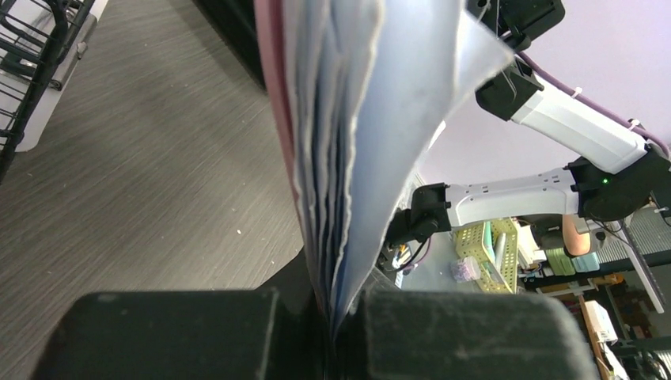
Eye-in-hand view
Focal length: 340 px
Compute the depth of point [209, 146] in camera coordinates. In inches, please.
18 inches.

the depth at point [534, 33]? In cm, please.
38 centimetres.

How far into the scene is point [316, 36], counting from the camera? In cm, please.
6 centimetres.

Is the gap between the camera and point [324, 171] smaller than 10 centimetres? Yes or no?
Yes.

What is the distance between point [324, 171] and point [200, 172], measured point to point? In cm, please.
39 centimetres.

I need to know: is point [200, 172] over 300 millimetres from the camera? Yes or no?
Yes.

